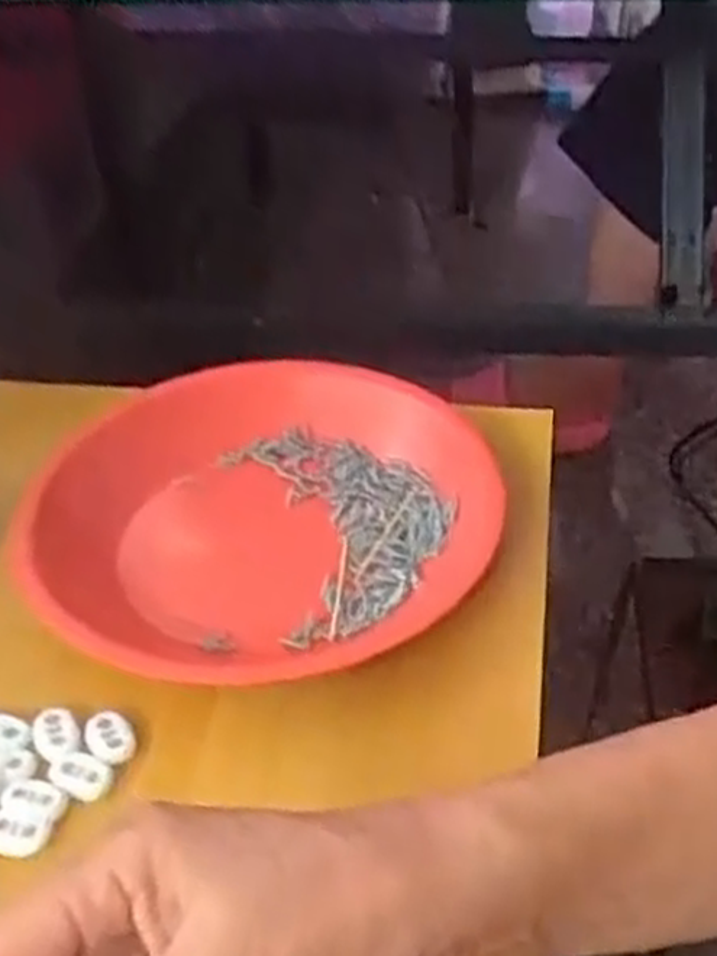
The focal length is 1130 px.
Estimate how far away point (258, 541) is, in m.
0.469
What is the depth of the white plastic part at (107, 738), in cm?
40.6
